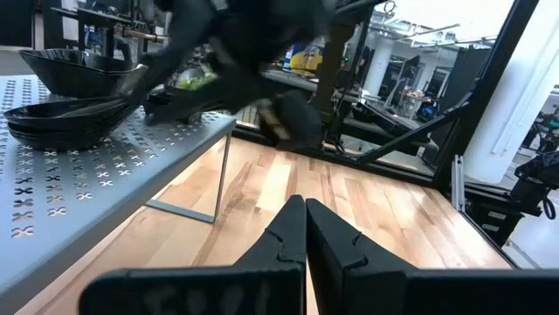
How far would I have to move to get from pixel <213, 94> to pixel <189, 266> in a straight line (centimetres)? About 21.2 cm
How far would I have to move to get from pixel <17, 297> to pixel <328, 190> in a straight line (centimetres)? About 54.0 cm
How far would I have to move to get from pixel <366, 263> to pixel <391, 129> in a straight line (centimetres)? About 103.0 cm
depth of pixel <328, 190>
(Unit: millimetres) About 602 mm
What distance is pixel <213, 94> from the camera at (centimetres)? About 20.3 cm
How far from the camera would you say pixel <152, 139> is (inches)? About 9.2 in
